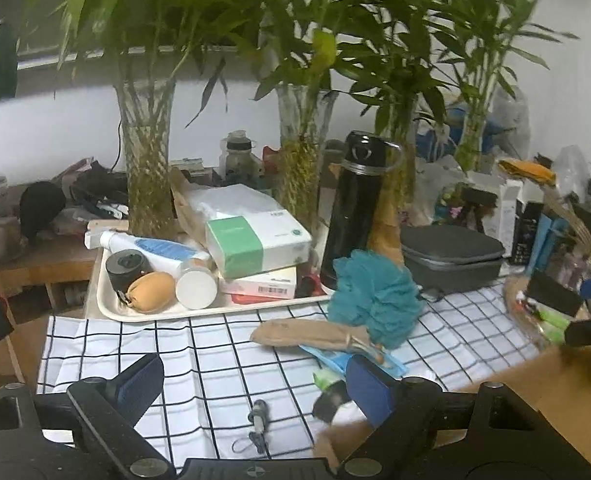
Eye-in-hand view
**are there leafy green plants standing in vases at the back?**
Yes, there are several leafy plants in vases along the back.

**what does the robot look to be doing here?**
picking up or sorting tabletop items

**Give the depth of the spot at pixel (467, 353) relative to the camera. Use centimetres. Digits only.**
45

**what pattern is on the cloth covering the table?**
dark grid lines on white

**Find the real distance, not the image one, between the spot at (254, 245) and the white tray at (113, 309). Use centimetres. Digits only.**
21

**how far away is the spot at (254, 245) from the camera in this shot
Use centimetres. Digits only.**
48

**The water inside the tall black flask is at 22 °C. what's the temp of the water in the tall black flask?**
The water in the flask is at 22 °C.

